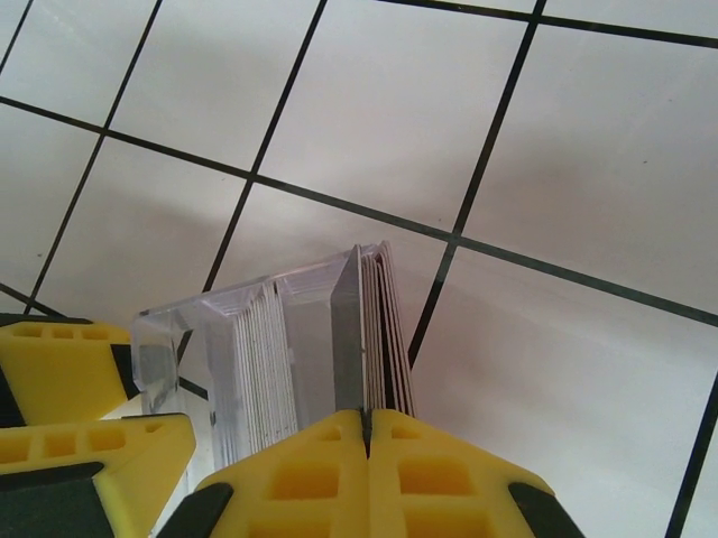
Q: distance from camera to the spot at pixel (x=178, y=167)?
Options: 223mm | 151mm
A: 223mm
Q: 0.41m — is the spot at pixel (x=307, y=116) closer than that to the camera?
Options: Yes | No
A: Yes
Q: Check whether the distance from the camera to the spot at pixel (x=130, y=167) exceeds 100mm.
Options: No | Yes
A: Yes
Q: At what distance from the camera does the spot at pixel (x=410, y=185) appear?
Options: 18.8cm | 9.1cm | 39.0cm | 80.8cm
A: 18.8cm
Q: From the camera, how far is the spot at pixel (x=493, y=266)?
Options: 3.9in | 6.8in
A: 6.8in
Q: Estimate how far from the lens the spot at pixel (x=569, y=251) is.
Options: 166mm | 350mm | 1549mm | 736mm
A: 166mm
